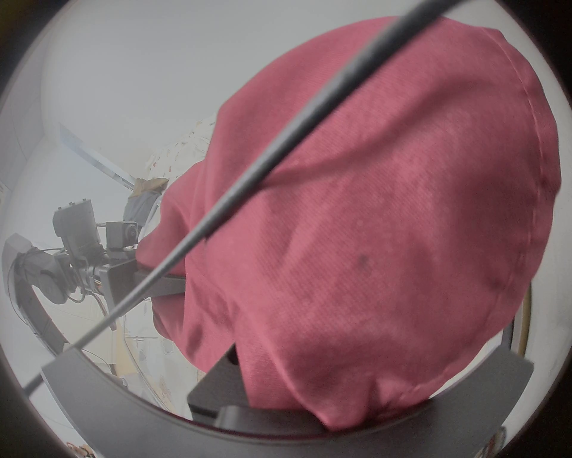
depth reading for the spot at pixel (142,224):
717mm
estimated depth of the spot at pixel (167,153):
966mm
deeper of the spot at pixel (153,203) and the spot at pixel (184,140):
the spot at pixel (184,140)
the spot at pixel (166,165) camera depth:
943mm
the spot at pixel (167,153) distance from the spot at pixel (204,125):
465mm
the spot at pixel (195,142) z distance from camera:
551mm
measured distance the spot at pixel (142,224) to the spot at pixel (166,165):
514mm
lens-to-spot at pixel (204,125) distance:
797mm
